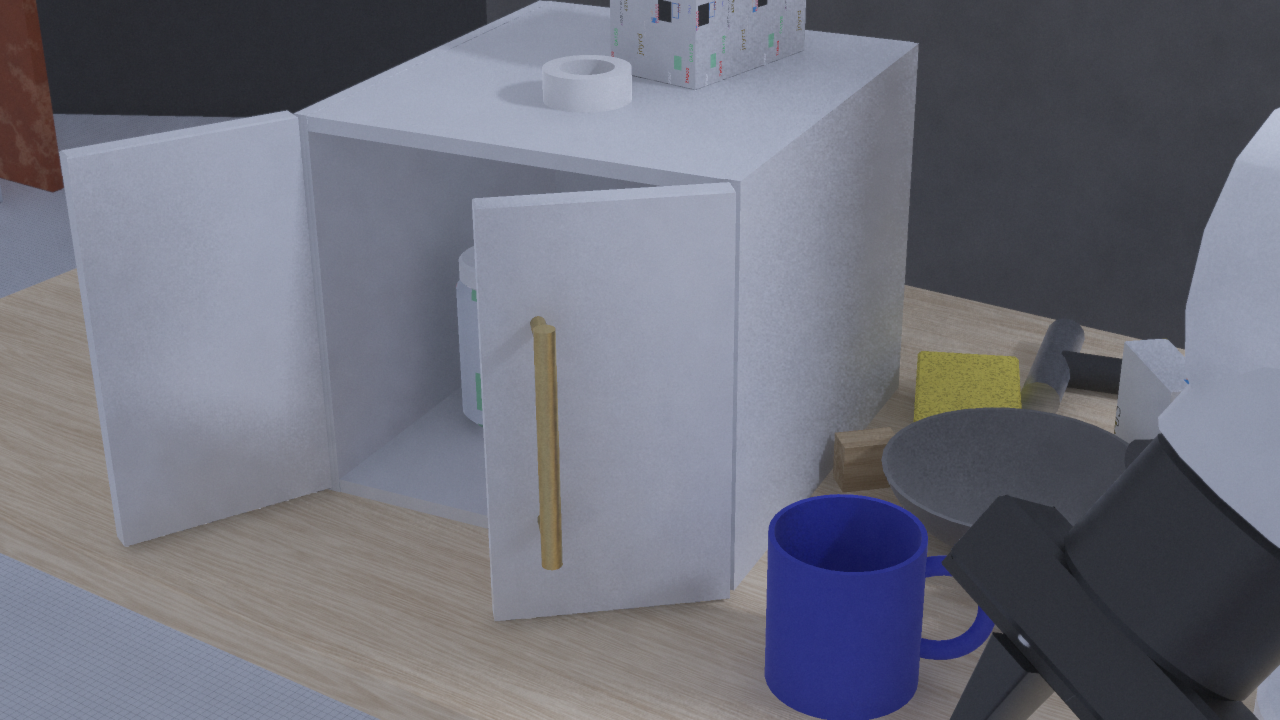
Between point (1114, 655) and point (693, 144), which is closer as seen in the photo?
point (1114, 655)

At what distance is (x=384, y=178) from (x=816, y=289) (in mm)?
270

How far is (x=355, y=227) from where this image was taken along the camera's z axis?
3.513 feet

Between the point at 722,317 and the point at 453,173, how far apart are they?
309 mm

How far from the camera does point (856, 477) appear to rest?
110.0 cm

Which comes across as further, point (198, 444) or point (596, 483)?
point (198, 444)

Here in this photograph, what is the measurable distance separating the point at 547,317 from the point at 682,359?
75 mm

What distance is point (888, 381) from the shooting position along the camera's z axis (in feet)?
3.967

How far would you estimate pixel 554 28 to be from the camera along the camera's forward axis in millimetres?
1175

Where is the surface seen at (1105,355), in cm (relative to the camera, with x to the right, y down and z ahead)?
(33.0, -0.3, 127.9)

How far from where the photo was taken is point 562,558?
926 mm

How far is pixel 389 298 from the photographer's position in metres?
1.119

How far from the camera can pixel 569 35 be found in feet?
3.802

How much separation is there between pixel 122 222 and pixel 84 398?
29.1 centimetres

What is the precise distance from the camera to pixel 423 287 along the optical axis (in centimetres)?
115.4

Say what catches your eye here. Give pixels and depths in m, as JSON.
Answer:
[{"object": "block", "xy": [860, 459], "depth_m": 1.095}, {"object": "bowl", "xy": [998, 463], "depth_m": 1.102}]

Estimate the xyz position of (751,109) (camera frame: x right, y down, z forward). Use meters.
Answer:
(0.062, -0.140, 1.012)

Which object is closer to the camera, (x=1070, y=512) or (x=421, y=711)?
(x=421, y=711)
